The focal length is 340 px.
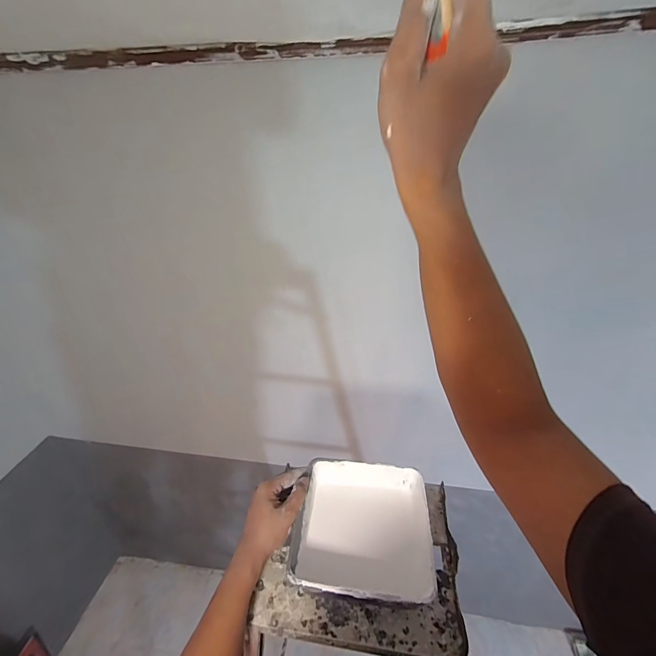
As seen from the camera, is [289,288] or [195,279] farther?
[195,279]

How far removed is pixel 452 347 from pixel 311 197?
80.5 cm

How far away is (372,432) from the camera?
1332 millimetres

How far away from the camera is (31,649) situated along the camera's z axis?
1.650 meters

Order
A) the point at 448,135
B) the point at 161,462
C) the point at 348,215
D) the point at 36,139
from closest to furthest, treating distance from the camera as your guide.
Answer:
the point at 448,135 → the point at 348,215 → the point at 36,139 → the point at 161,462

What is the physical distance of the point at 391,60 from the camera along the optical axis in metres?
0.224

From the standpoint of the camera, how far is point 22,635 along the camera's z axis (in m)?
1.596

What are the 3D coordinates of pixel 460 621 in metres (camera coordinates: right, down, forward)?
(0.178, 0.395, 0.452)

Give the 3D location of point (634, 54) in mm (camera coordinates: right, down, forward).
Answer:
(657, -586, 717)

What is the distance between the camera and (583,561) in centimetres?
24.2

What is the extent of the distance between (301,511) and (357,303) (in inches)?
26.94

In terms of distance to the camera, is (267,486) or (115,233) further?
(115,233)

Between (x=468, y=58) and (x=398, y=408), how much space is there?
3.697 ft

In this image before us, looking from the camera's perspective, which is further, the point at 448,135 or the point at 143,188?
the point at 143,188

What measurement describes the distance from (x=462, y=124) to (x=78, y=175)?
1363 mm

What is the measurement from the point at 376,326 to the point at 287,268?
34.4cm

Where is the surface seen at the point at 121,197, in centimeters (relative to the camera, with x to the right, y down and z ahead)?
(-72.1, -45.5, 117.0)

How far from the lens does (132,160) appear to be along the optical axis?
1.105 metres

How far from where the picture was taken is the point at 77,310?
136.1 cm

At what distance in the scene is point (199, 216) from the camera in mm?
1201

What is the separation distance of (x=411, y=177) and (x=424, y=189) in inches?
0.53

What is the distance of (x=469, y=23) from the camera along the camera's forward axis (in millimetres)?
204

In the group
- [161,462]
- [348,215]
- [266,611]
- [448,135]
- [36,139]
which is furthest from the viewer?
[161,462]
